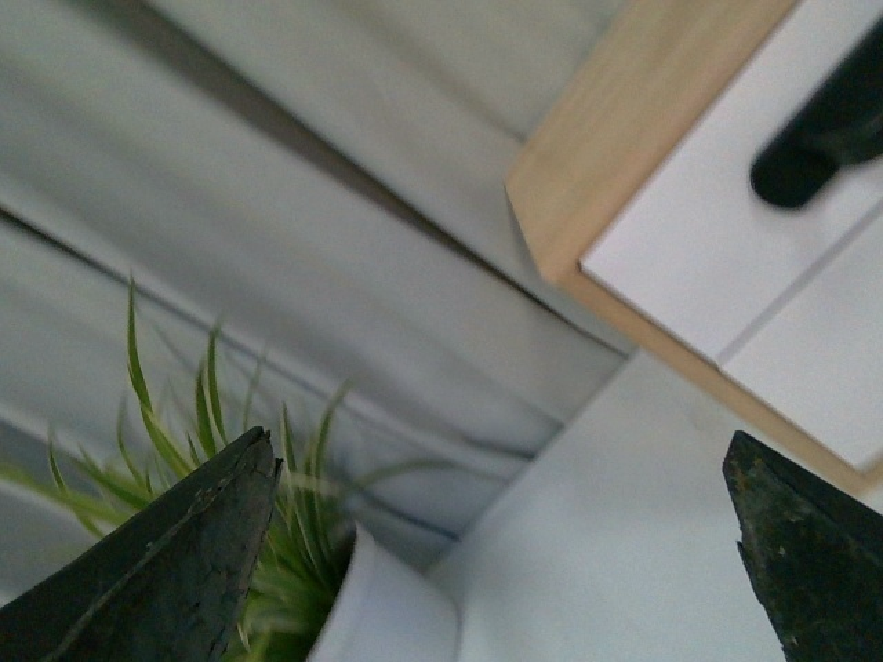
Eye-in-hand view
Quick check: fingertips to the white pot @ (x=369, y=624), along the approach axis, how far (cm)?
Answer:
19.9
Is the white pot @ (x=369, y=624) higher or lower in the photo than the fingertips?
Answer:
lower
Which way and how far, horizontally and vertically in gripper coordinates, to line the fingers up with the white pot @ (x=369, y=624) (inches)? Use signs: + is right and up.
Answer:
(-2.8, -14.6)
